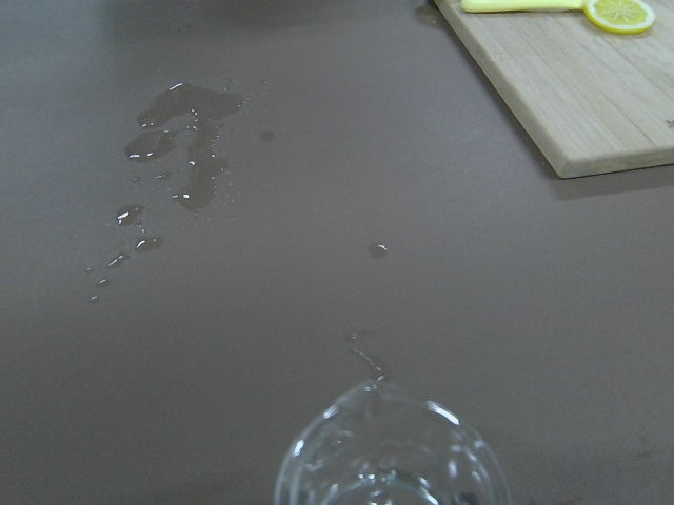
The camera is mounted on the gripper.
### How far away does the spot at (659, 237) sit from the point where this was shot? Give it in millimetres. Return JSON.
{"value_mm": 296}

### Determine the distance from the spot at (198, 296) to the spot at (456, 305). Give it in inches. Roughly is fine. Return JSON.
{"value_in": 6}

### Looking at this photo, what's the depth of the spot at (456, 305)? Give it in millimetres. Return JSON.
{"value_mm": 268}

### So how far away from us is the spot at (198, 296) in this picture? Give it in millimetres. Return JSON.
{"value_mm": 280}

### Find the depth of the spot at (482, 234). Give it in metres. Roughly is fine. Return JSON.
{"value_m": 0.30}

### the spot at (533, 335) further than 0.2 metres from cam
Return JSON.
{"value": true}

